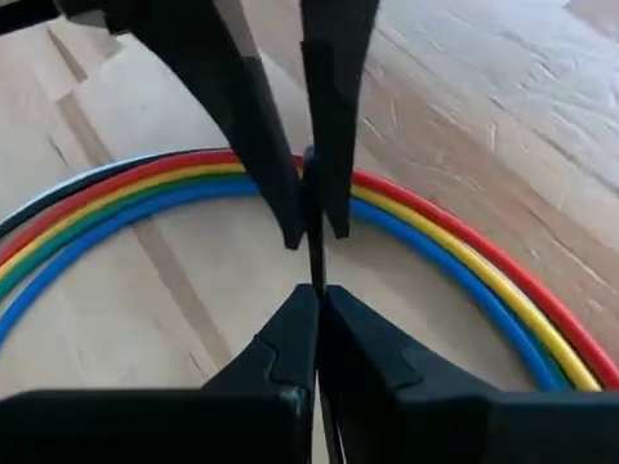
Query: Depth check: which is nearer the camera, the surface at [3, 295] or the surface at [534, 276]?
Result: the surface at [534, 276]
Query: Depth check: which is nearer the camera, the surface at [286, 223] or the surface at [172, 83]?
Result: the surface at [286, 223]
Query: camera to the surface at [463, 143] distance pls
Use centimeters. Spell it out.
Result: fifteen centimetres
